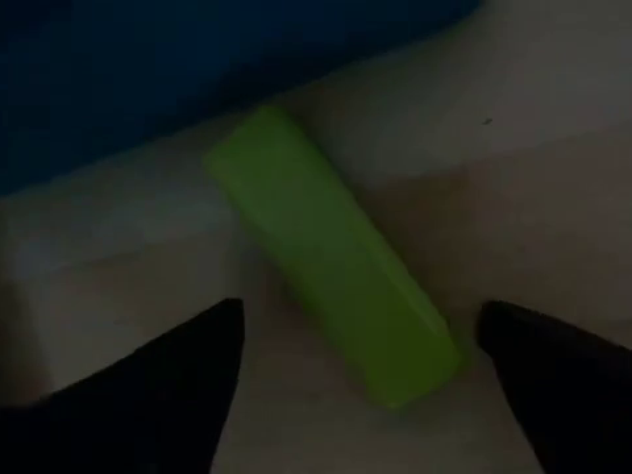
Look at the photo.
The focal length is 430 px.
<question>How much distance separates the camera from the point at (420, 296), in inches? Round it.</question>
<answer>Somewhere near 4 inches.</answer>
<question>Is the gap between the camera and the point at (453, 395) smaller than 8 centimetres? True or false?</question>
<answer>false</answer>
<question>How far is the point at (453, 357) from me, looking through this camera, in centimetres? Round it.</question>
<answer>11 centimetres, roughly.</answer>
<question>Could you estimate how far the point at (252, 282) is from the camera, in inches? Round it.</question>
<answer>I'd say 5 inches.</answer>
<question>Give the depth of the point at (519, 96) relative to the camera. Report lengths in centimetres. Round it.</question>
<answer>11 centimetres or so.</answer>
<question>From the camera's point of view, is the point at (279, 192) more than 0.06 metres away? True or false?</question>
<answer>true</answer>
